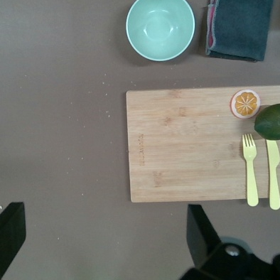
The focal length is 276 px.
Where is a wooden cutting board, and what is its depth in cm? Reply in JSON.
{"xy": [209, 144], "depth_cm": 55.8}
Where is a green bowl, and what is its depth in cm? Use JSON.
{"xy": [160, 25], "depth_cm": 51.7}
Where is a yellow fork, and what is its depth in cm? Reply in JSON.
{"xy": [249, 168], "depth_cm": 56.1}
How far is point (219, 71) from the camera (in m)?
0.54
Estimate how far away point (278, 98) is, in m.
0.54
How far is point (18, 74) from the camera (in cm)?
55.7
